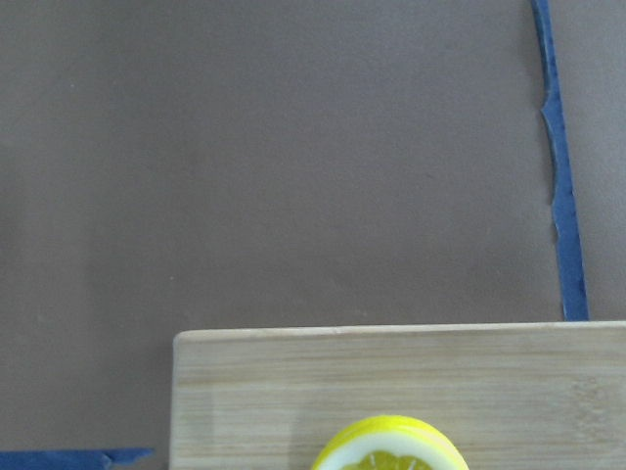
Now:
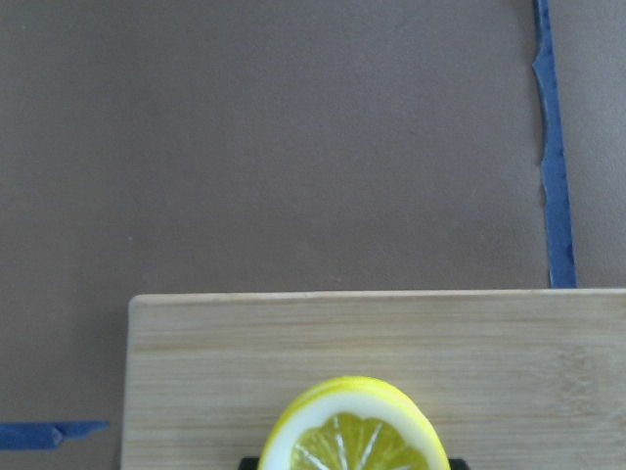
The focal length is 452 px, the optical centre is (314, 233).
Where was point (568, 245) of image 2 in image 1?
[580, 279]
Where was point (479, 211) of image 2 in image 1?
[495, 248]
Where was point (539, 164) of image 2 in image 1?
[550, 203]
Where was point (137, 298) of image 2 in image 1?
[181, 334]
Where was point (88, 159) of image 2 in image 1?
[132, 205]
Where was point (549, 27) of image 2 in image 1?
[556, 74]
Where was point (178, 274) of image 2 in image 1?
[216, 311]
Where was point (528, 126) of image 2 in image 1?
[539, 168]
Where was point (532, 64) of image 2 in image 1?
[541, 109]
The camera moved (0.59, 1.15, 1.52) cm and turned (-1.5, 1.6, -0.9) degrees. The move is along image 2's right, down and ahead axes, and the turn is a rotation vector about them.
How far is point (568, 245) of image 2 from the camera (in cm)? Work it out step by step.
Same point in image 1: (580, 279)
Lens distortion: small
With the camera's turn undone = (580, 279) rotated by (1.5, -1.6, 0.9) degrees = (562, 270)
Shift in y = 270 - 245 = 25 px
Pixels from centre = 270 - 233 = 37 px
Depth = (focal length × move down - pixels from centre × move ahead) / shift = (452 × 1.15 - 37 × 1.52) / 25 = (519.8 - 56.24) / 25 = 463.56 / 25 = 18.5 cm
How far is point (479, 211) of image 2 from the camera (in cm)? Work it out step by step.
Same point in image 1: (495, 248)
Lens distortion: small
With the camera's turn undone = (495, 248) rotated by (1.5, -1.6, 0.9) degrees = (480, 239)
Shift in y = 239 - 211 = 28 px
Pixels from centre = 239 - 233 = 6 px
Depth = (focal length × move down - pixels from centre × move ahead) / shift = (452 × 1.15 - 6 × 1.52) / 28 = (519.8 - 9.12) / 28 = 510.68 / 28 = 18.2 cm
